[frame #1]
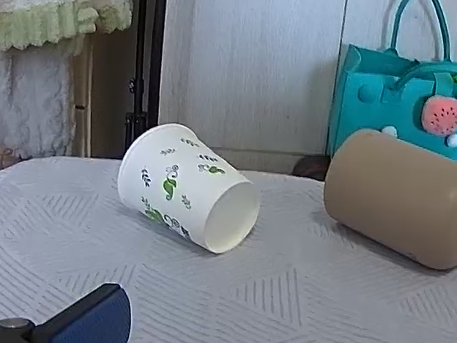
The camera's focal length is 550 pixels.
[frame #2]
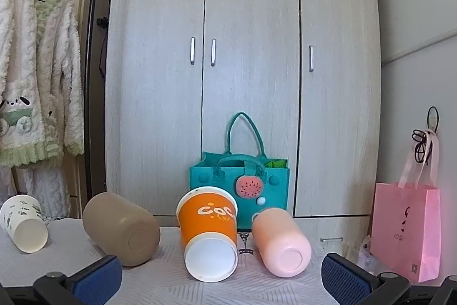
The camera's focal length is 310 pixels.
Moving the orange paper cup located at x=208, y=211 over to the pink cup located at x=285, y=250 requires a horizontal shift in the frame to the right.
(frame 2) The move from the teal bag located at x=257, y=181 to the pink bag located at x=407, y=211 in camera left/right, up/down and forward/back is 45.1 centimeters to the right, 9.0 centimeters down and 9.2 centimeters back.
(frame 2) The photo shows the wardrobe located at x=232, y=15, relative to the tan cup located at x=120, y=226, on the right.
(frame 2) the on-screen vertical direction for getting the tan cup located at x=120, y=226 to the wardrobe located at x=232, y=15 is up
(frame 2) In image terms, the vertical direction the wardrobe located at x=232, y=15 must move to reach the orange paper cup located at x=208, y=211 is down.
